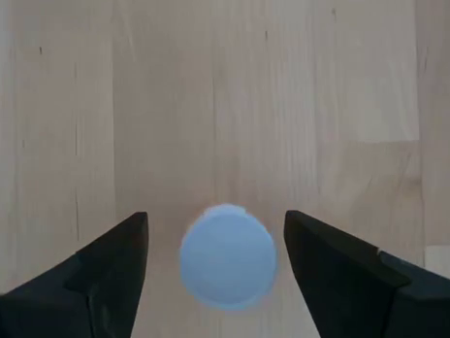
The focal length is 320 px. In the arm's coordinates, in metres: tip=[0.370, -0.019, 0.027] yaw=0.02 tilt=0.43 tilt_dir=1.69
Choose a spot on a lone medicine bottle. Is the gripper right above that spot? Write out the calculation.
Lone medicine bottle: pixel (228, 256)
Spot straight below the gripper: (225, 228)
Gap right in the picture ≈ -0.001 m
Gap up in the picture ≈ -0.004 m
Picture right, in the arm's axes = (cos(yaw), sin(yaw)) = (cos(0.02), sin(0.02)) = (1.000, 0.020)
Picture up, in the arm's axes = (-sin(yaw), cos(yaw)) = (-0.020, 1.000)
Move = gap right × picture right + gap up × picture up = -0.001 × (1.000, 0.020) + (-0.004) × (-0.020, 1.000) = (-0.001, -0.004) m
New position = tip + move = (0.370, -0.019) + (-0.001, -0.004) = (0.369, -0.023) m
Distance to move = √((-0.001)² + (-0.004)²) = 0.004 m
Lined up (within 0.02 m)? 0.004 < 0.02, so yes
